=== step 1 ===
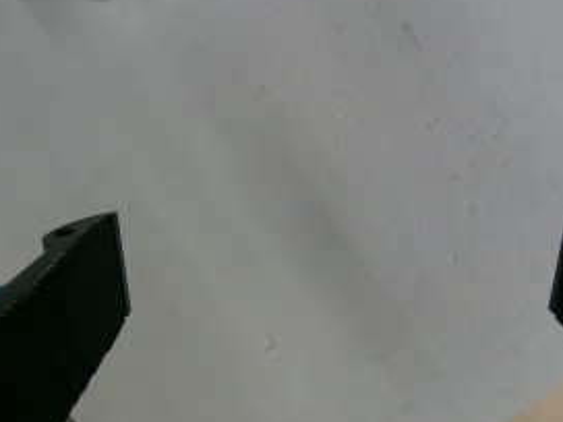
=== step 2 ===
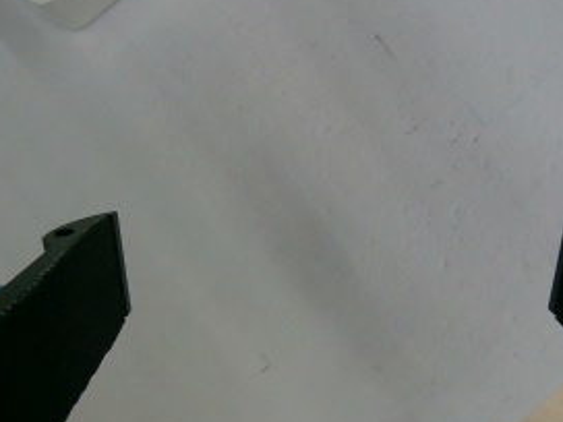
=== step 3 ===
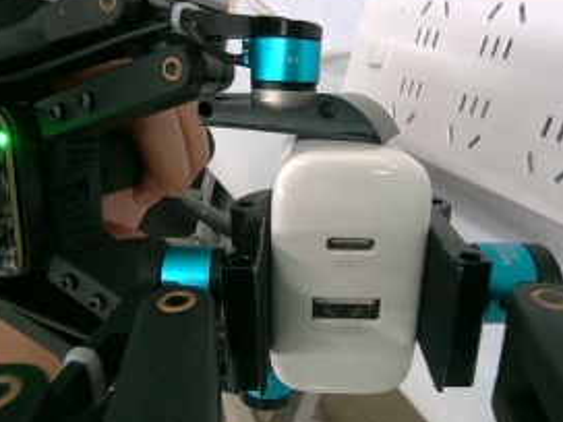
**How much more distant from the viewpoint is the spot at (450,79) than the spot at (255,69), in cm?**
Approx. 11.0 cm

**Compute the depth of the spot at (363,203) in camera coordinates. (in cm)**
Approx. 8.6 cm

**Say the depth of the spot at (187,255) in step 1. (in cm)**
Approx. 20.9 cm

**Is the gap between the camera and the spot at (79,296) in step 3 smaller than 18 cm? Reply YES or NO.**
YES

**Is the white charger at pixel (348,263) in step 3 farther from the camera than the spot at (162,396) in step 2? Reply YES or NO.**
NO

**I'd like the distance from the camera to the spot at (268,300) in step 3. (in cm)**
Approx. 10.3 cm

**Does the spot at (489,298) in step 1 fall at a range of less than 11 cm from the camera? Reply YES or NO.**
NO

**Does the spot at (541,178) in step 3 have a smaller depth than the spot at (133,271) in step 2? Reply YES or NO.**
YES

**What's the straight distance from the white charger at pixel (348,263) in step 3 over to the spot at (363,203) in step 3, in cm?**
Approx. 1.2 cm

